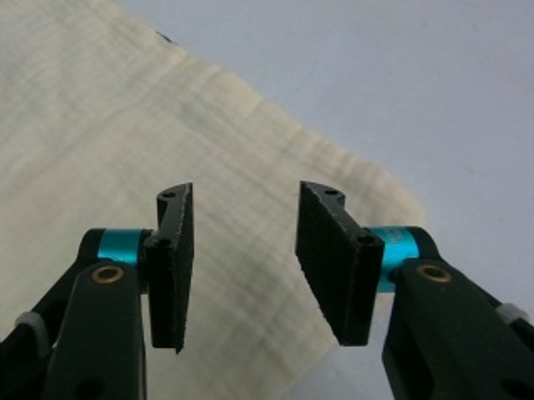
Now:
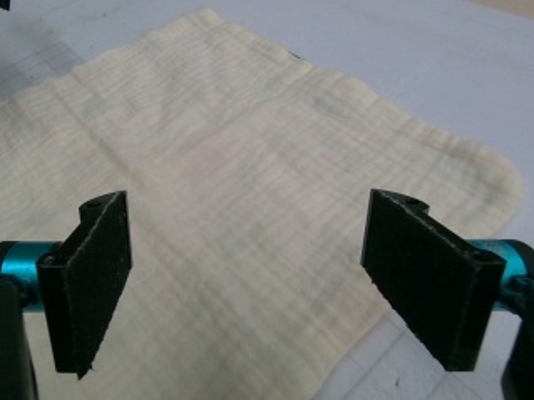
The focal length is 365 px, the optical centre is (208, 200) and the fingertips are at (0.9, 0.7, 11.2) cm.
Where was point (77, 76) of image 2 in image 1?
out of view
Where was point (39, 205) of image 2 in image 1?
out of view
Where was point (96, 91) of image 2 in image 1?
out of view
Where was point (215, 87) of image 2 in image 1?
[58, 93]
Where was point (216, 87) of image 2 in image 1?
[60, 93]
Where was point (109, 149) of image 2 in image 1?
out of view
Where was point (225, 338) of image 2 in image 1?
out of view
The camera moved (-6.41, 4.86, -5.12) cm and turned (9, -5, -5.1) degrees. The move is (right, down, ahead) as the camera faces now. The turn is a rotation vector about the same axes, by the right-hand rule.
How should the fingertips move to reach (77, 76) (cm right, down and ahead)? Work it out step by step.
Same point in image 1: out of view, so can't triangulate
Estimated depth ≈ 29.6 cm
Right of the camera = (x - centre x) * depth / focal length = (77 - 208) * 29.6 / 365 = -10.6 cm
Down from the camera = (y - centre y) * depth / focal length = (76 - 200) * 29.6 / 365 = -10.1 cm
From the fingertips = (right, down, depth) - fingertips = (-10.6, -10.1, 29.6) - (0.9, 0.7, 11.2) = (-11.5, -10.8, 18.4) cm
Between the fingers? no
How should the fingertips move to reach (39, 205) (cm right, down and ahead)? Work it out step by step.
Same point in image 1: out of view, so can't triangulate
Estimated depth ≈ 21.8 cm
Right of the camera = (x - centre x) * depth / focal length = (39 - 208) * 21.8 / 365 = -10.1 cm
Down from the camera = (y - centre y) * depth / focal length = (205 - 200) * 21.8 / 365 = 0.3 cm
From the fingertips = (right, down, depth) - fingertips = (-10.1, 0.3, 21.8) - (0.9, 0.7, 11.2) = (-11.0, -0.4, 10.6) cm
Between the fingers? no
